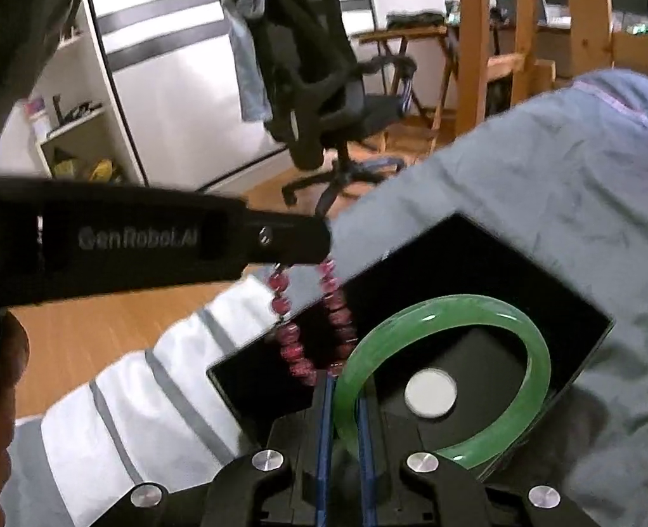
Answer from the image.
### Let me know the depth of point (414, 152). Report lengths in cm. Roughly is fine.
207

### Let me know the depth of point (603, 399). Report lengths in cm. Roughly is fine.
18

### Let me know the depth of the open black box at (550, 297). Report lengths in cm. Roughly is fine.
19

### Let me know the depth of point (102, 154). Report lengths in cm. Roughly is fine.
182

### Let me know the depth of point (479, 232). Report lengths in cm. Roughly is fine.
22

